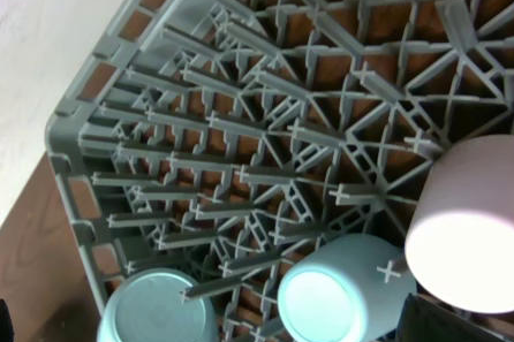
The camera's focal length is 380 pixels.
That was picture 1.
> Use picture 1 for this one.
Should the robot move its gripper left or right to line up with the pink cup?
right
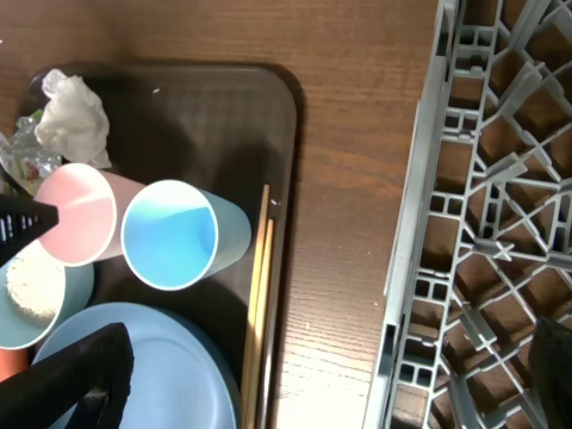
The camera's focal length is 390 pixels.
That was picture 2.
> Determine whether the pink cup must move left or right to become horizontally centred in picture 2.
right
